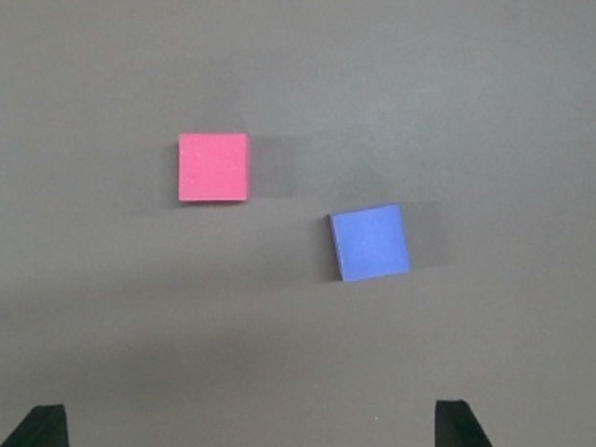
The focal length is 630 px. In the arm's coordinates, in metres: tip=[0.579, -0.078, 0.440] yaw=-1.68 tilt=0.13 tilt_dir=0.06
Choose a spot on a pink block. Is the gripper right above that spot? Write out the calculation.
Pink block: at (213, 158)
Where the gripper would land: (288, 251)
Gap right in the image ≈ -0.065 m
Gap up in the image ≈ 0.087 m
Image right, in the arm's axes = (cos(yaw), sin(yaw)) = (cos(-1.68), sin(-1.68)) = (-0.109, -0.994)
Image up, in the arm's axes = (-sin(yaw), cos(yaw)) = (0.994, -0.109)
Move = gap right × image right + gap up × image up = -0.065 × (-0.109, -0.994) + 0.087 × (0.994, -0.109) = (0.094, 0.055) m
Target = tip + move = (0.579, -0.078) + (0.094, 0.055) = (0.673, -0.023) m
Distance to move = √(0.094² + 0.055²) = 0.109 m
Lined up (within 0.02 m)? 0.109 ≥ 0.02, so no
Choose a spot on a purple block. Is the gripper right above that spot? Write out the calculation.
Purple block: at (371, 233)
Where the gripper would land: (288, 251)
Gap right in the image ≈ 0.073 m
Gap up in the image ≈ 0.020 m
Image right, in the arm's axes = (cos(yaw), sin(yaw)) = (cos(-1.68), sin(-1.68)) = (-0.109, -0.994)
Image up, in the arm's axes = (-sin(yaw), cos(yaw)) = (0.994, -0.109)
Move = gap right × image right + gap up × image up = 0.073 × (-0.109, -0.994) + 0.020 × (0.994, -0.109) = (0.012, -0.075) m
Target = tip + move = (0.579, -0.078) + (0.012, -0.075) = (0.591, -0.153) m
Distance to move = √(0.012² + (-0.075)²) = 0.076 m
Lined up (within 0.02 m)? 0.076 ≥ 0.02, so no
